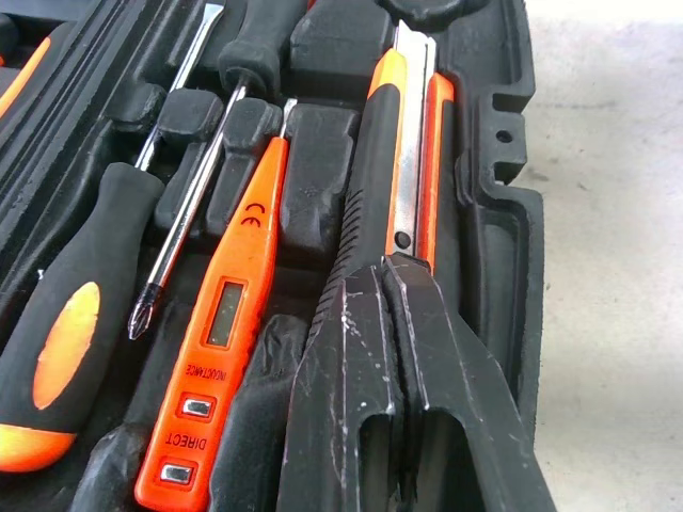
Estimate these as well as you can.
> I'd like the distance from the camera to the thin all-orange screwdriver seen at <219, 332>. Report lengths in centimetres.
10.7 centimetres
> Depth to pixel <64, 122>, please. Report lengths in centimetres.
13.2 centimetres
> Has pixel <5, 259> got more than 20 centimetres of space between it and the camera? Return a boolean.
false
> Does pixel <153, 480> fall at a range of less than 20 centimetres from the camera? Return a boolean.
true
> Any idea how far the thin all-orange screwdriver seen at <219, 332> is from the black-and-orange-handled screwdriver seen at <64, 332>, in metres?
0.039 metres
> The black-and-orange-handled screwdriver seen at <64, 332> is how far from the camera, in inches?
4.1 inches
